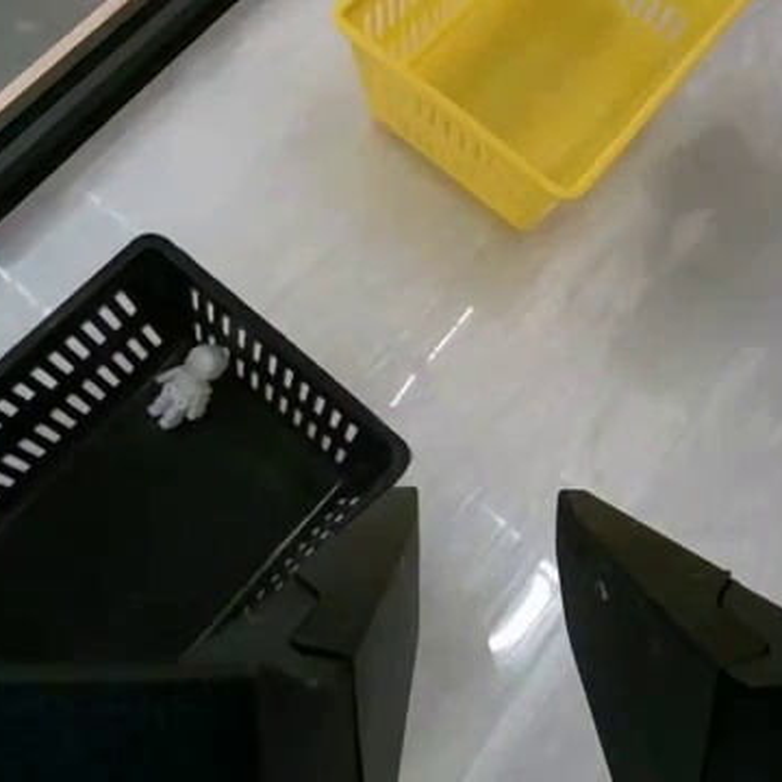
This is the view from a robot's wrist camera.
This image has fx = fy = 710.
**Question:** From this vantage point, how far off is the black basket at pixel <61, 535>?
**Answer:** ~9.6 inches

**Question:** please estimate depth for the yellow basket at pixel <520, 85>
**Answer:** ~12.5 inches

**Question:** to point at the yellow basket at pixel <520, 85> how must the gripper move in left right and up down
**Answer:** right 1.2 inches, up 3.2 inches

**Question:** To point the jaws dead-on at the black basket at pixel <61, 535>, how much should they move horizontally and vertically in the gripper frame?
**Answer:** left 5.4 inches, down 2.9 inches

